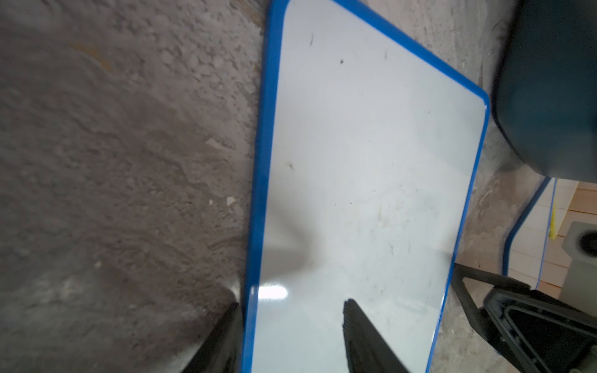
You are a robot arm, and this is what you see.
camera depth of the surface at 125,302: 7.2 cm
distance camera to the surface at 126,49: 6.1 cm
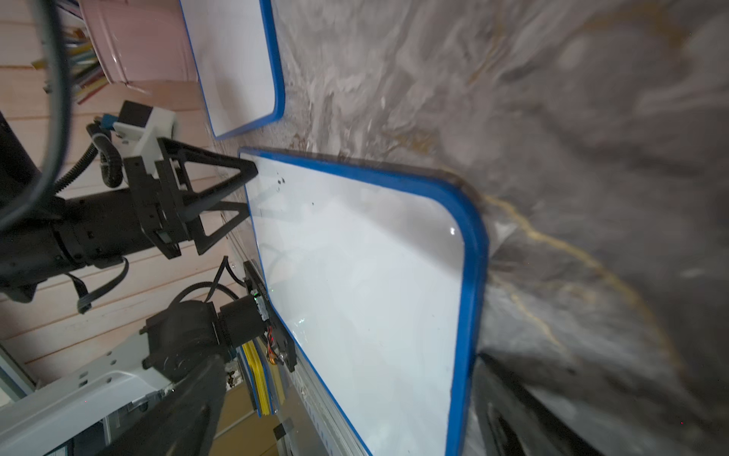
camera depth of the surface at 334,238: 16.4 cm
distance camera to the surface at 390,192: 10.9 cm
